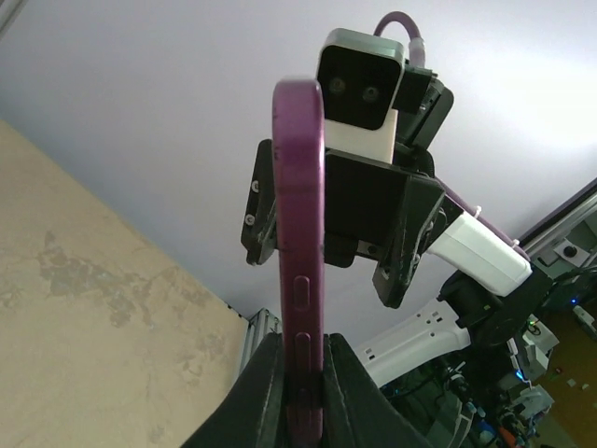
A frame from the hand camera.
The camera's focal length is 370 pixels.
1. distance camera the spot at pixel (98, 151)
About 69.9 cm.
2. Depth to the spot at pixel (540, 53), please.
About 67.7 cm.
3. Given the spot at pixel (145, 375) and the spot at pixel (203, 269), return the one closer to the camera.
The spot at pixel (145, 375).
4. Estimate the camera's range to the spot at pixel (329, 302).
About 83.4 cm.
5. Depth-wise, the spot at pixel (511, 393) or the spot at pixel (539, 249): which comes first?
The spot at pixel (539, 249).
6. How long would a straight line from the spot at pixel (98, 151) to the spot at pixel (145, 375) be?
About 45.0 cm.
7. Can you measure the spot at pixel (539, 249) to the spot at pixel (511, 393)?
About 156.8 cm.
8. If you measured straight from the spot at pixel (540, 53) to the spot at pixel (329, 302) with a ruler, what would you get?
About 65.0 cm.
